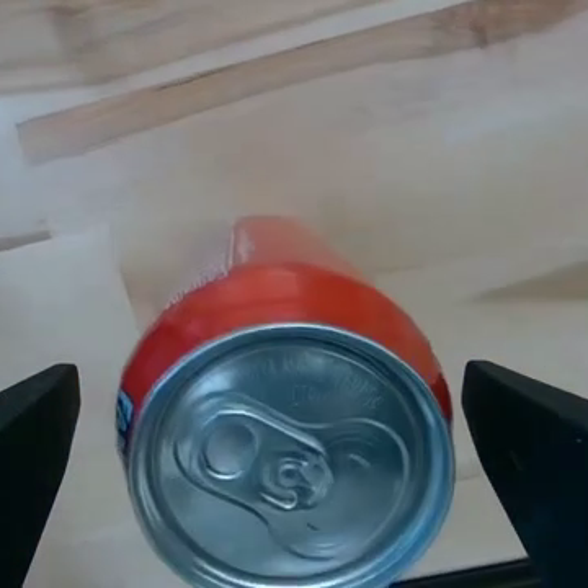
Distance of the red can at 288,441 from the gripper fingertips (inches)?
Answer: 0.8 inches.
